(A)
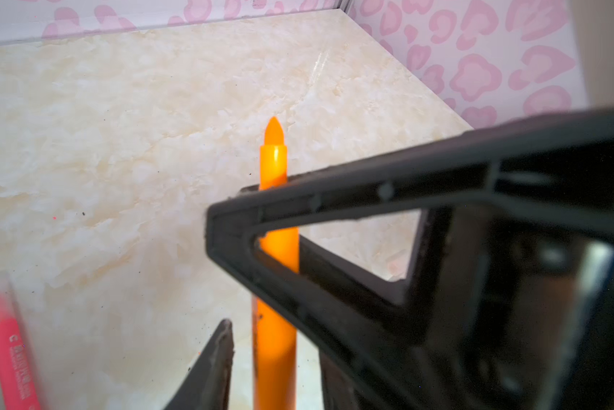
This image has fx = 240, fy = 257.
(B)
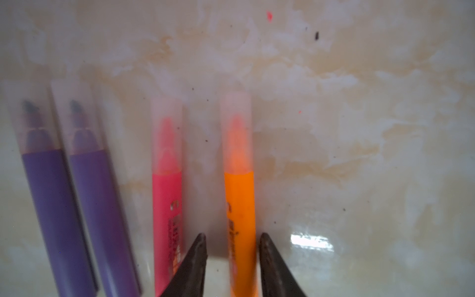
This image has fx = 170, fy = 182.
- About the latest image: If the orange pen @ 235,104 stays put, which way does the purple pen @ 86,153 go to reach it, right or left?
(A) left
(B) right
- B
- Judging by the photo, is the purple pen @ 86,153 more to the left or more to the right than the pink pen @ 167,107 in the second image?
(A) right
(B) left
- B
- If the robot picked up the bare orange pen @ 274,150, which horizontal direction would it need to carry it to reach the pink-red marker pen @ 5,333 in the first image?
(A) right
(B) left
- B
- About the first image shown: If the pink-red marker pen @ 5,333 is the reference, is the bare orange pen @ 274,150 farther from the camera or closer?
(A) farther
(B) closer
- B
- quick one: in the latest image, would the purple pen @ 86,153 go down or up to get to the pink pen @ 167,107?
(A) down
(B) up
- B
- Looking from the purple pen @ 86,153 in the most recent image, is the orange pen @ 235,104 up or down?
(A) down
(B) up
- B
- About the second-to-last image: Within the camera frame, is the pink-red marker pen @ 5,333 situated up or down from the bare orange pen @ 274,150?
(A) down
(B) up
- A
